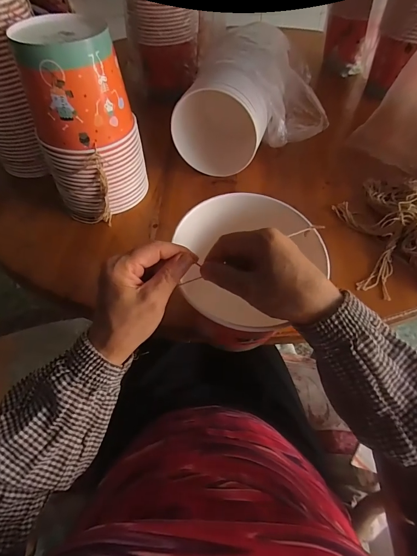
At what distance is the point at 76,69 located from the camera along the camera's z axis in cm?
41.8

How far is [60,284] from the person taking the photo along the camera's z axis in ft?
1.609

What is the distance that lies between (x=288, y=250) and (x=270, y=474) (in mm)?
223

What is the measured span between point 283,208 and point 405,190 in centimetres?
35.8

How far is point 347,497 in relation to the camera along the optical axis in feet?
1.561

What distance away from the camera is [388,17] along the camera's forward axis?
74.2cm

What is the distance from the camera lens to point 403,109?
58.6 centimetres

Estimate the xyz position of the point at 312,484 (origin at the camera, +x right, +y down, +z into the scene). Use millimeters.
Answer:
(114, 227, 353)

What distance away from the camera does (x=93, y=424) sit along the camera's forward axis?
28.1cm

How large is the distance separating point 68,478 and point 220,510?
131mm

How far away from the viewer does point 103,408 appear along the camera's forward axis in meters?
0.283

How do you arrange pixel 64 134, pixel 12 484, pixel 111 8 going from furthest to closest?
pixel 111 8 > pixel 64 134 > pixel 12 484

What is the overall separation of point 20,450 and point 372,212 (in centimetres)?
58.7

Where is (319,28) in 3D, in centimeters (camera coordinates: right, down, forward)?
(32.9, -74.1, 95.0)

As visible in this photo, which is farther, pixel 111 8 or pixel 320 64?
pixel 111 8

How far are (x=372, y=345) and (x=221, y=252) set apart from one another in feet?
0.460

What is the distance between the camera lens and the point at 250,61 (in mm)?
580

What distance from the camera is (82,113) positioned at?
1.477 feet

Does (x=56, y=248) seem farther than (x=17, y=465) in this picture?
Yes

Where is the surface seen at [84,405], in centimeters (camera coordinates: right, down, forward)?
(-10.1, 10.4, 26.1)

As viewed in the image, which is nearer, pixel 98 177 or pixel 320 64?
pixel 98 177

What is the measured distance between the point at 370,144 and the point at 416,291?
1.129ft

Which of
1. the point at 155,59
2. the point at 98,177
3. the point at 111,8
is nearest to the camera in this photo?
the point at 98,177
